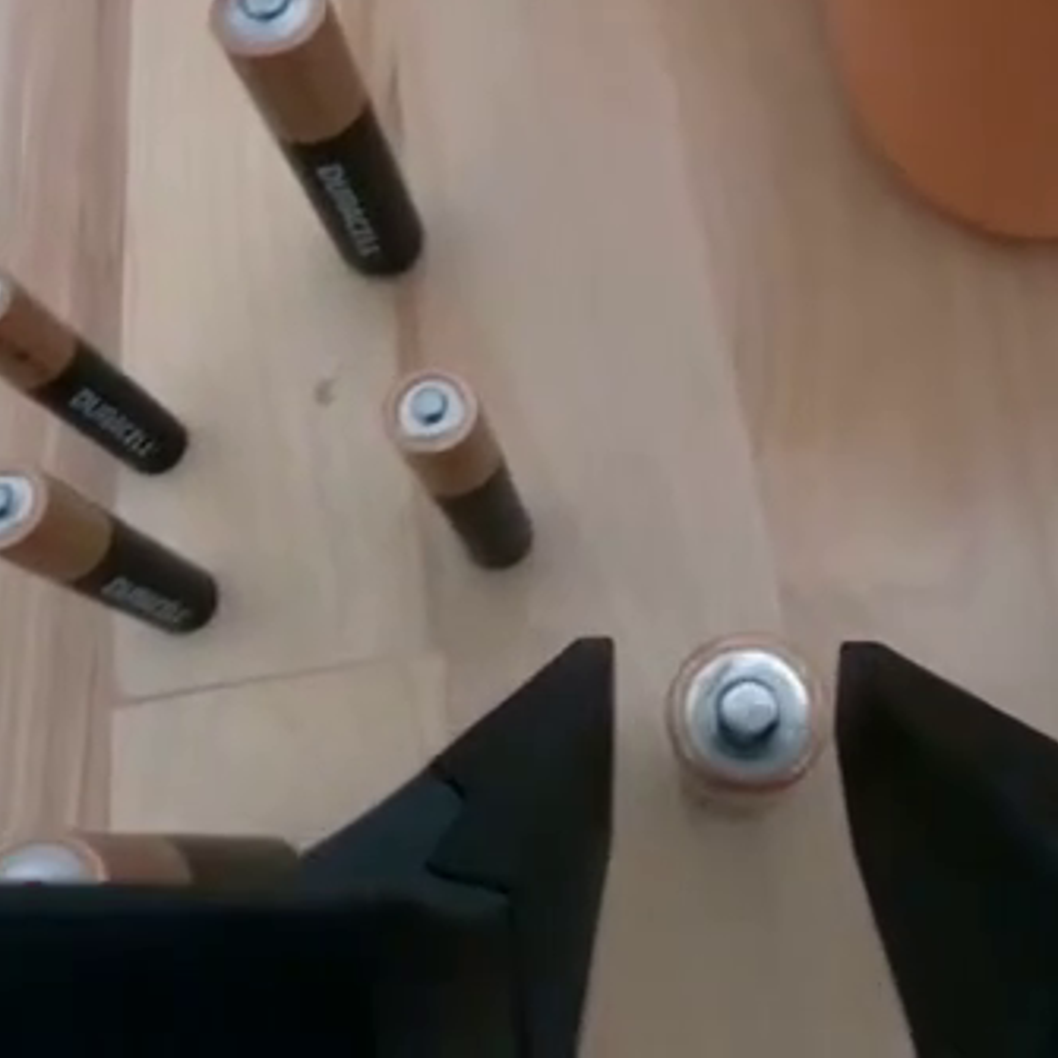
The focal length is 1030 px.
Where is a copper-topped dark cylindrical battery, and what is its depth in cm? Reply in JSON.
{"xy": [282, 33], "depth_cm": 11.4}
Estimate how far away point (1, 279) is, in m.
0.11
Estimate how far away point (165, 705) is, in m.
0.14
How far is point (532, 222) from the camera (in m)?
0.16
